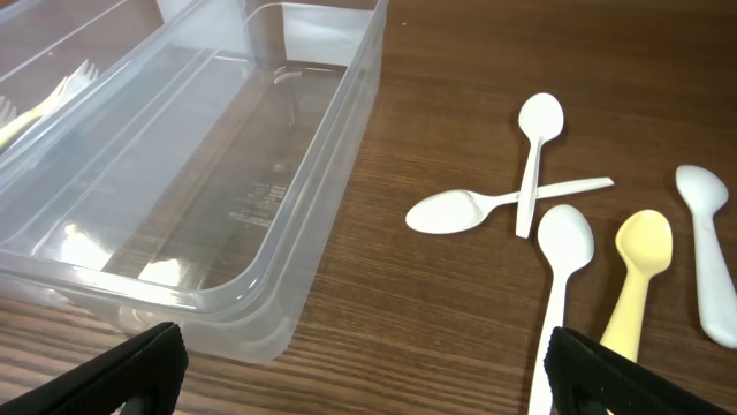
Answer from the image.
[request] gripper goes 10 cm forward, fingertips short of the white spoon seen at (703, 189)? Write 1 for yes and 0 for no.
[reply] 1
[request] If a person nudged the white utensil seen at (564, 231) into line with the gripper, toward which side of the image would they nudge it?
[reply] left
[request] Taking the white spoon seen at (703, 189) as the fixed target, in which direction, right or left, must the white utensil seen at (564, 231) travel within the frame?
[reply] right
